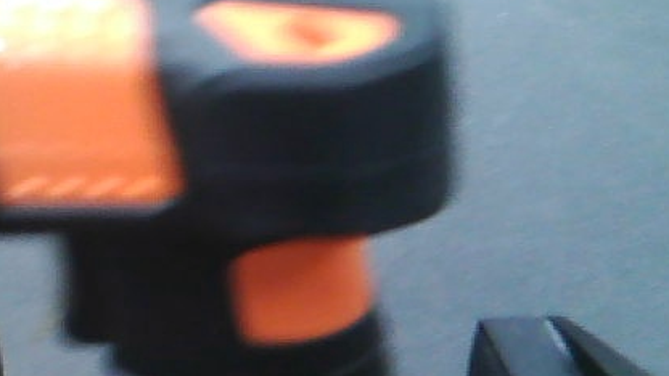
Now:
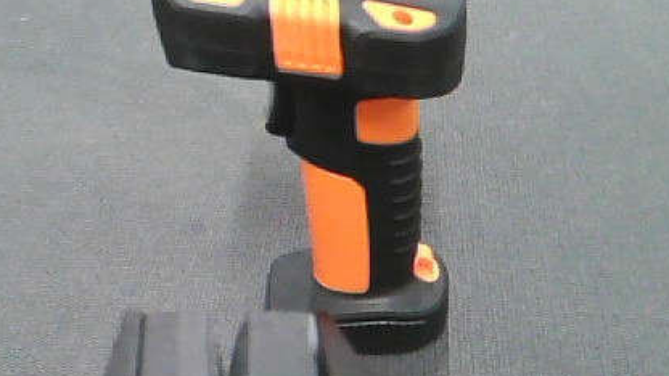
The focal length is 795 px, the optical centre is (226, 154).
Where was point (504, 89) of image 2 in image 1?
[477, 194]
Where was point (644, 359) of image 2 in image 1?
out of view
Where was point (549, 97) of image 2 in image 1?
[543, 197]
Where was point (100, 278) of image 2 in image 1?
out of view
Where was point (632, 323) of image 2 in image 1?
out of view
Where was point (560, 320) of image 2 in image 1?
out of view
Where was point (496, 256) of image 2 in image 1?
out of view
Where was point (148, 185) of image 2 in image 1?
out of view
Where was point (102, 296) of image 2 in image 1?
out of view
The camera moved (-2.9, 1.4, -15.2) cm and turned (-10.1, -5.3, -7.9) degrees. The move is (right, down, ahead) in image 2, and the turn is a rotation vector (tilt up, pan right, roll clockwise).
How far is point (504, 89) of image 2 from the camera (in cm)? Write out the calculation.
In image 1: (477, 194)
Lens distortion: small
Corrected for the turn = (477, 194) rotated by (10.1, 5.3, 7.9) degrees = (563, 93)
Shift in x = 563 - 504 = 59 px
Pixels from centre = 563 - 226 = 337 px
Depth = (focal length * move right - pixels from centre * move ahead) / shift = (795 * (-2.9) - 337 * (-15.2)) / 59 = (-2305.5 - (-5122.4)) / 59 = 2816.9 / 59 = 47.7 cm
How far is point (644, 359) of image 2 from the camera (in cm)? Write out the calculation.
In image 1: out of view, so can't triangulate
Depth ≈ 31.4 cm
